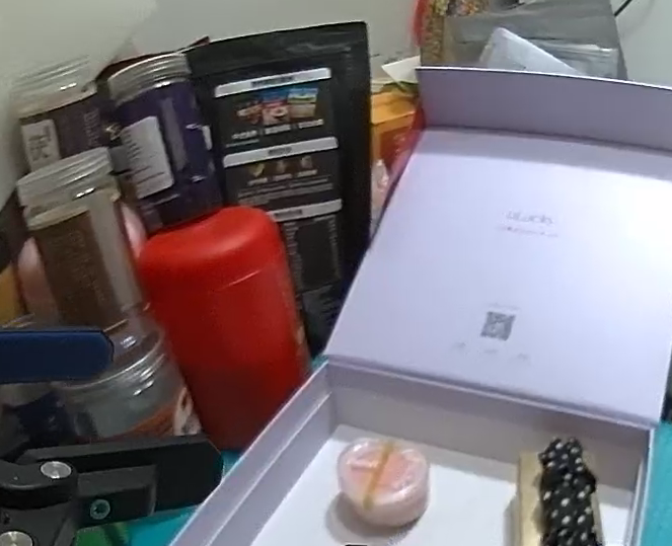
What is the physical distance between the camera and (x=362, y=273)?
448mm

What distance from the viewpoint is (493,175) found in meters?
0.458

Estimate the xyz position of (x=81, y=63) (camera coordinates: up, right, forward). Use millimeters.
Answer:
(149, -180, 392)

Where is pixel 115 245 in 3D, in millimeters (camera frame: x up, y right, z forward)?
(20, -130, 353)

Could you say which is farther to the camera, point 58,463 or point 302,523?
point 302,523

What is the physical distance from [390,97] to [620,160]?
0.332 m

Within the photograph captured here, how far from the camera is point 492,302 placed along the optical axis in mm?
397

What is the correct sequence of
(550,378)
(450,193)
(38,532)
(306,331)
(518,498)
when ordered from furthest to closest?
(306,331) → (450,193) → (550,378) → (518,498) → (38,532)

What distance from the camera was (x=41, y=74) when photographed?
0.377m

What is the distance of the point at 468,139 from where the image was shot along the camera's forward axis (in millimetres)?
489

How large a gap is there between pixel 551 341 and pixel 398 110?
382mm

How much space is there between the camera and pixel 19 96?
0.384m

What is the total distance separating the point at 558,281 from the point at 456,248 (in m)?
0.077

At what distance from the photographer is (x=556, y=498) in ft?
0.898

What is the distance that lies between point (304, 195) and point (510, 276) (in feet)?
0.559

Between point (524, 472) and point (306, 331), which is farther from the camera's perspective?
point (306, 331)

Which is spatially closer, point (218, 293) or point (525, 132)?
point (218, 293)

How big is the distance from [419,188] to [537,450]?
0.217m

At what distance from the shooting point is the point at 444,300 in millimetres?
411

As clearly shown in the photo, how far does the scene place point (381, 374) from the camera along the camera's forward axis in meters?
0.402

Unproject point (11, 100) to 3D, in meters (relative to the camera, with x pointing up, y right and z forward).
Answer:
(0.131, -0.236, 0.395)

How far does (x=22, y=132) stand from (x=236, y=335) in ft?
0.701

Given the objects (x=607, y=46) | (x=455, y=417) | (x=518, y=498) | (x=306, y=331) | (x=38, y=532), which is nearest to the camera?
(x=38, y=532)
